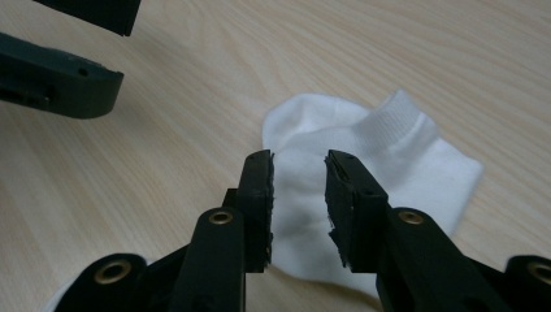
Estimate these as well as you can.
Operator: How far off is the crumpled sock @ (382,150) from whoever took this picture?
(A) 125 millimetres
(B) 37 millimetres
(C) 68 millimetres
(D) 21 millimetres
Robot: (A)
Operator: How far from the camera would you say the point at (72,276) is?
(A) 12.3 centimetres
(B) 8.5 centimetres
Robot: (A)
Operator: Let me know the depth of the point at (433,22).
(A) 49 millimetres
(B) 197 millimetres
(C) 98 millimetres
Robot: (B)
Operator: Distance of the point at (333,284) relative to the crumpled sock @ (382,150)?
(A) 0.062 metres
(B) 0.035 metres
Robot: (A)
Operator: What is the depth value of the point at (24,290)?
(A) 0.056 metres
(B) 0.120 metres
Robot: (B)
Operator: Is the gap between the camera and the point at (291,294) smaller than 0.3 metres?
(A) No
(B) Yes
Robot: (B)
